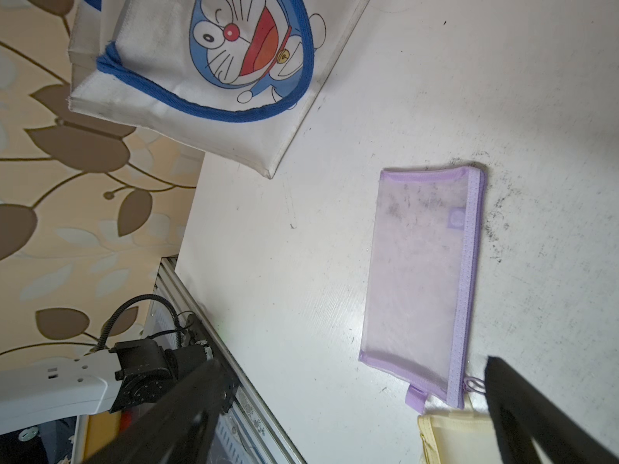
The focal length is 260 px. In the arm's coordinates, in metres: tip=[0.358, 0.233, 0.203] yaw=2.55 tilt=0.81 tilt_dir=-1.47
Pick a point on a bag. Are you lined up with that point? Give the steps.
Bag: at (201, 65)
Spot straight below the gripper: (460, 305)
Gap right in the picture ≈ -0.215 m
Gap up in the picture ≈ 0.230 m
Picture right, in the arm's axes = (cos(yaw), sin(yaw)) = (cos(2.55), sin(2.55)) = (-0.830, 0.558)
Picture up, in the arm's axes = (-sin(yaw), cos(yaw)) = (-0.558, -0.830)
Move = gap right * picture right + gap up * picture up = -0.215 * (-0.830, 0.558) + 0.230 * (-0.558, -0.830) = (0.050, -0.311) m
Goal = tip + move = (0.358, 0.233) + (0.050, -0.311) = (0.408, -0.078) m
Length of the move = sqrt(0.050^2 + (-0.311)^2) = 0.315 m
Lined up (within 0.02 m)? 0.315 >= 0.02, so no
